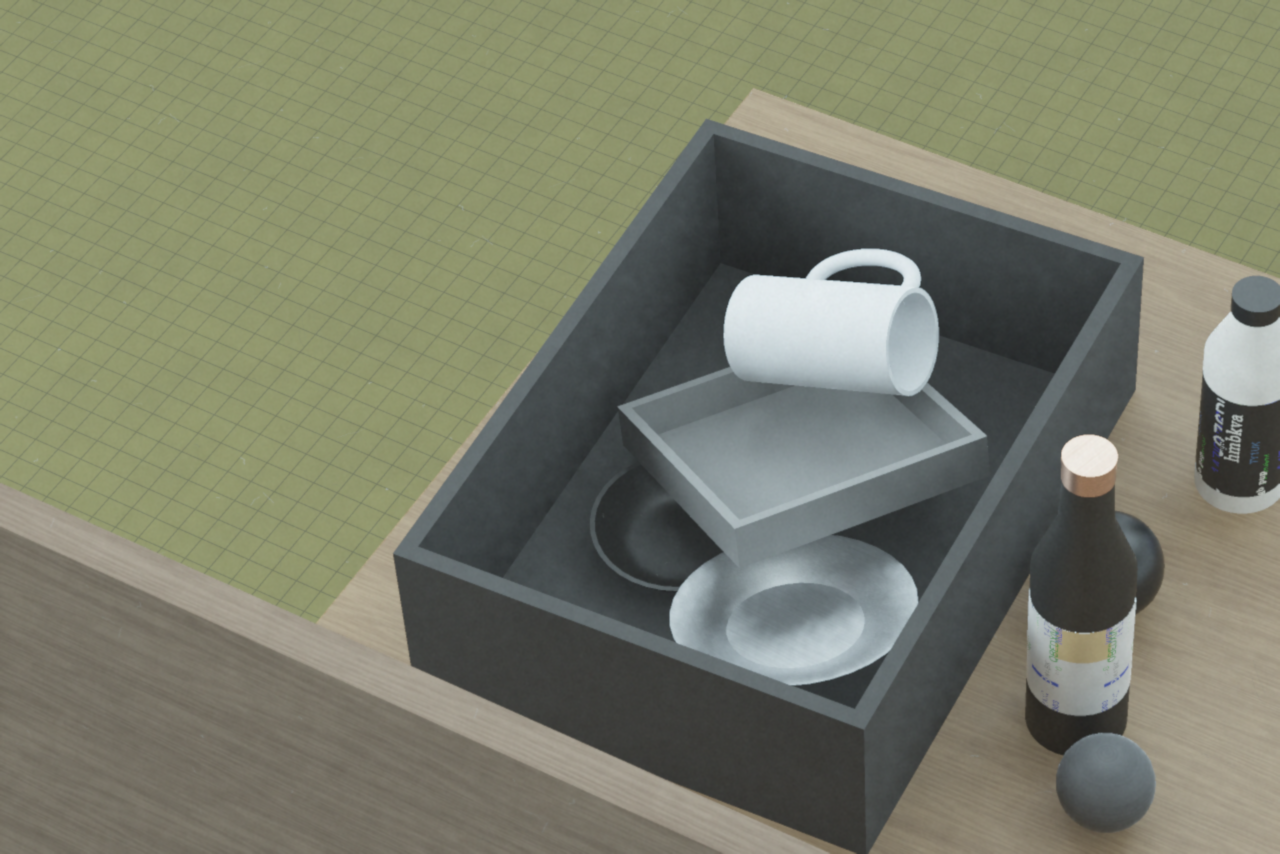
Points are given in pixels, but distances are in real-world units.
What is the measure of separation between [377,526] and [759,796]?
3.371 feet

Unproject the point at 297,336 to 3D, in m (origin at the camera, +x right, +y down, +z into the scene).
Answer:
(-0.300, -0.079, 3.281)

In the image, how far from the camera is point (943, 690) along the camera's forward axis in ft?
7.148

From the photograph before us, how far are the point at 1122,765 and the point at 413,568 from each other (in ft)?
1.378

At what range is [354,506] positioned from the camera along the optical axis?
3.144 m

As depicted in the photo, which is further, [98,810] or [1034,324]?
[1034,324]

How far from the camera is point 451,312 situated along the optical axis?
10.795 ft

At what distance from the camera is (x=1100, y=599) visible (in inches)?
81.76

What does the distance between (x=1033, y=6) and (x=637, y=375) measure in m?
1.240

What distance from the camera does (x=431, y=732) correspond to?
1.528m

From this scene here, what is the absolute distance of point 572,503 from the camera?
233.0cm

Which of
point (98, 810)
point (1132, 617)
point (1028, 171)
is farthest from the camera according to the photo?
point (1028, 171)

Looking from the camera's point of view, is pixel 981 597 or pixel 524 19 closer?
pixel 981 597

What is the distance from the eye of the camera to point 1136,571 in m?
2.092

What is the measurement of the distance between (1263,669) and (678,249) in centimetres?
46.2

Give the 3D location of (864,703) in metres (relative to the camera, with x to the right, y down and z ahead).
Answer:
(0.124, 0.153, 2.065)

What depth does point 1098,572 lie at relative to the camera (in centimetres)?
206.8
